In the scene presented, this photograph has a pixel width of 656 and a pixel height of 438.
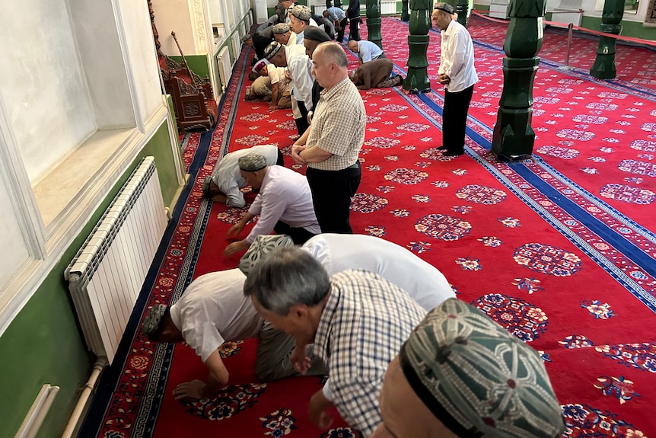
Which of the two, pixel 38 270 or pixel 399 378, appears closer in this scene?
pixel 399 378

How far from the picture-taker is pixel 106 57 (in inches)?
135

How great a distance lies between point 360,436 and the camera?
2174 millimetres

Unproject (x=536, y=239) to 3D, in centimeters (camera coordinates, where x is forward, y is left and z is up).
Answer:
(372, -159, -16)

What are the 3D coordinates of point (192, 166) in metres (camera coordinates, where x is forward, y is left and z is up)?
(5.66, 1.56, 0.61)

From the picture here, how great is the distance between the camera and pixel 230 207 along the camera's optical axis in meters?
4.59

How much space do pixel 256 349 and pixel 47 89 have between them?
198 cm

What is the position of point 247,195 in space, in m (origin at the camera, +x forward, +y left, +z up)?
(4.84, 0.79, 0.23)

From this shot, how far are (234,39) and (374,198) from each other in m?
9.36

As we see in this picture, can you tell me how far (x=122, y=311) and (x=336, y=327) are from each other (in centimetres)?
189

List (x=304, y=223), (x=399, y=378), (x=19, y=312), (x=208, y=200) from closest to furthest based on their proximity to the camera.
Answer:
1. (x=399, y=378)
2. (x=19, y=312)
3. (x=304, y=223)
4. (x=208, y=200)

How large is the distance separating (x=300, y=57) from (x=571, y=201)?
9.38ft

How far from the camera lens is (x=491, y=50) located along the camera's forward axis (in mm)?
12609

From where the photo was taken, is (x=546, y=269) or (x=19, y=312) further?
(x=546, y=269)

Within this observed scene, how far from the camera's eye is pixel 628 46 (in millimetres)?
12133

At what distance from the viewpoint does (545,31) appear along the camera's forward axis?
15.1 metres

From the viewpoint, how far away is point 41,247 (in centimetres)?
210

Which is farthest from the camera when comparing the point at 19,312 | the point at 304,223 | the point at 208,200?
the point at 208,200

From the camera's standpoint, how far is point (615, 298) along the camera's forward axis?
3027 millimetres

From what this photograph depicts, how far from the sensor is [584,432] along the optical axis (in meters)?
2.18

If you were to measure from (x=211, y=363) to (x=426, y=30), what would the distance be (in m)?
7.18

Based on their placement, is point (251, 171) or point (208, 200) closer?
point (251, 171)

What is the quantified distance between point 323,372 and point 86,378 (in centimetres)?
121
